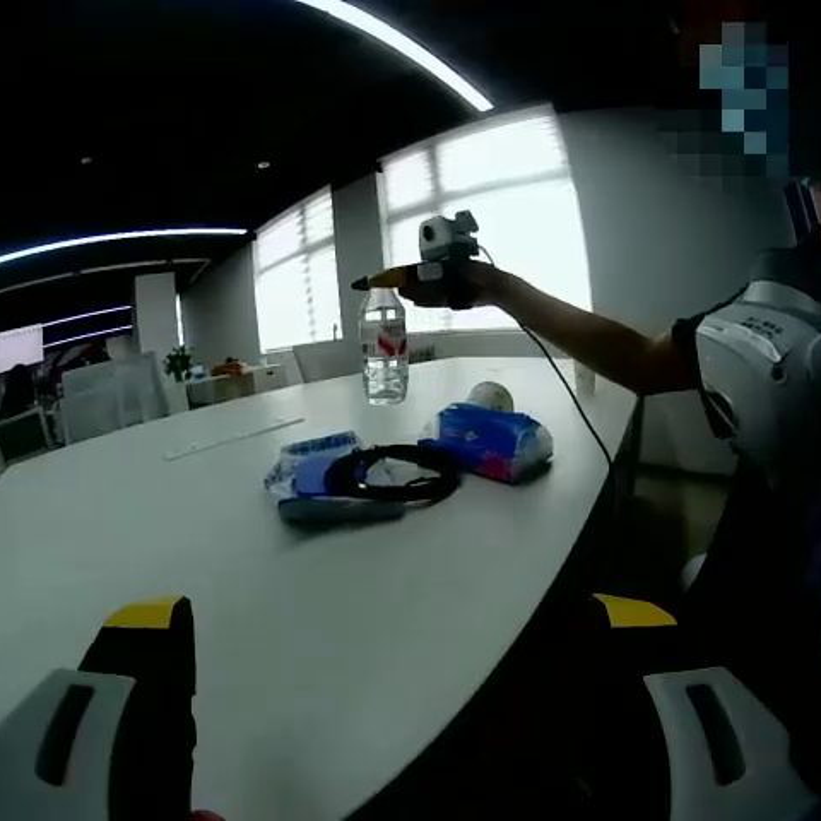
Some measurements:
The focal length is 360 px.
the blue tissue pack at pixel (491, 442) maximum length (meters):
0.142
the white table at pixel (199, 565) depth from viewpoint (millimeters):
232
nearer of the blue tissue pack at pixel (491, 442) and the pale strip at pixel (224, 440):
blue tissue pack
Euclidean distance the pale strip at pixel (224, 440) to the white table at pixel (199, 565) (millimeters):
421
